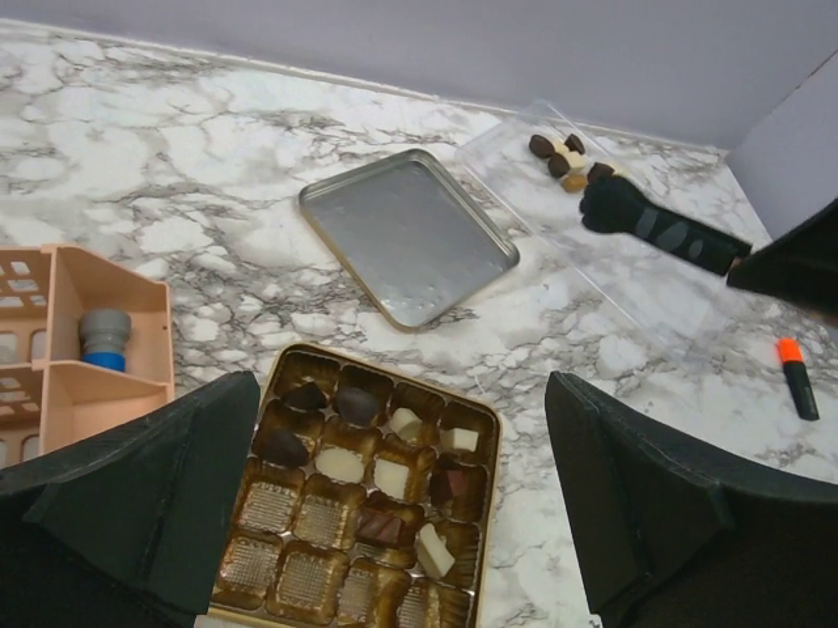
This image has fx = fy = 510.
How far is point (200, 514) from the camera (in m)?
0.110
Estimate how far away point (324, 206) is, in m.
0.523
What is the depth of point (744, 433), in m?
0.567
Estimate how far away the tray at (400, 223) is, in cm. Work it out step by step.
Actual size ≈ 18.7 cm
Edges: (358, 169), (464, 299)
Size in the image = √((464 − 358)² + (299 − 169)²) = 168 px
Distance from the camera = focal length × actual size / size in the image = 510 × 18.7 / 168 = 56.8 cm
